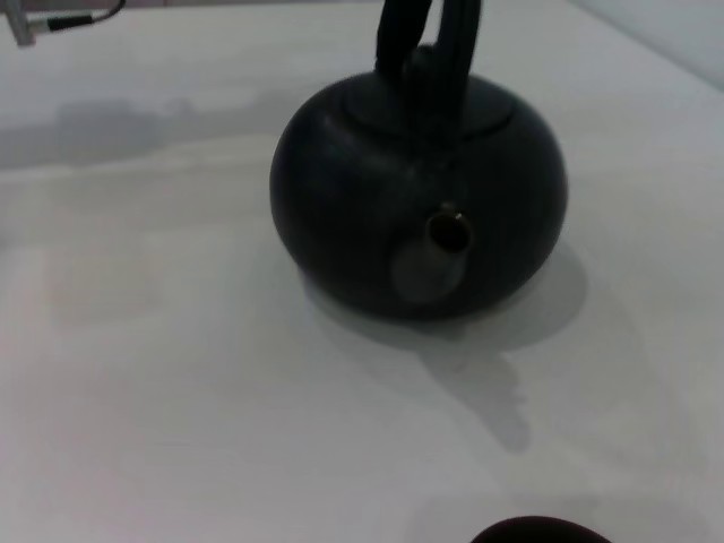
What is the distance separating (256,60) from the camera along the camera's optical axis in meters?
0.54

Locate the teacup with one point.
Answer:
(537, 529)

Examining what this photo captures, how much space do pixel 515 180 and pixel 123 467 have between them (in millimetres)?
172

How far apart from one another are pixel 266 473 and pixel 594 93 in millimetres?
386

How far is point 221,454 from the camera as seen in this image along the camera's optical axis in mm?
237

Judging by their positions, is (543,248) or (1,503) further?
(543,248)

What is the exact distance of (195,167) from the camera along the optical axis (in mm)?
397

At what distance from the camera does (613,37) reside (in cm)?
59.5

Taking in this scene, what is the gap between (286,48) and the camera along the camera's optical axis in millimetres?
558

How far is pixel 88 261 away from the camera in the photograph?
0.32 metres

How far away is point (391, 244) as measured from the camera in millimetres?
248

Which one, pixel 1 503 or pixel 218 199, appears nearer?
pixel 1 503

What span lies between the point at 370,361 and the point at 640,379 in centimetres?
10.7

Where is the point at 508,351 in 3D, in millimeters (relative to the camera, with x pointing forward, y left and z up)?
(284, -57, -32)

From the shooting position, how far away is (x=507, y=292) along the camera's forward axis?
28.1cm

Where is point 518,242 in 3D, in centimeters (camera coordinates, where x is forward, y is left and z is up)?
(26.4, -5.7, 1.2)

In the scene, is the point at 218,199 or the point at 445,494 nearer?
the point at 445,494

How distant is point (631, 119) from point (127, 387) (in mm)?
368

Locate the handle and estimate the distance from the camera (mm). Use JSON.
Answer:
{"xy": [456, 51], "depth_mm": 234}

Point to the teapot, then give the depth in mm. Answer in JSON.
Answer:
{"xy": [419, 204], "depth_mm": 245}
